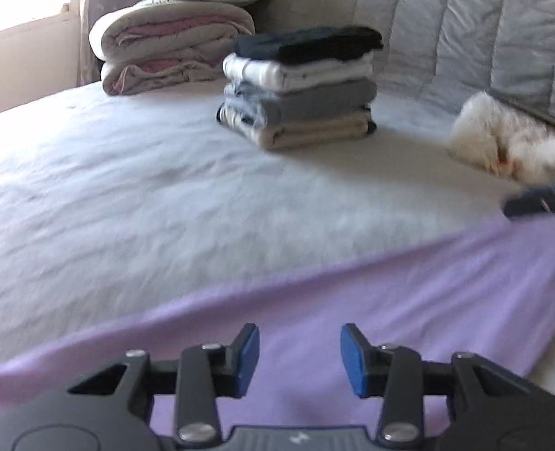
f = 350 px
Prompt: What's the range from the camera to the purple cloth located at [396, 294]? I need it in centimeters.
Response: I'd say 21.4cm.

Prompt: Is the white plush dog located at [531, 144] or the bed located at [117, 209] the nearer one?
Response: It's the bed.

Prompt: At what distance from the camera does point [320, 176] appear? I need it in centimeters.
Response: I'd estimate 38.7cm.

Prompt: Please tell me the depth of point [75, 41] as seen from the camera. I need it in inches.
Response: 72.3in from the camera.

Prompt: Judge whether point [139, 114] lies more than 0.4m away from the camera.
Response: Yes

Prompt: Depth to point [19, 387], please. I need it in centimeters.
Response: 13.7cm, roughly.

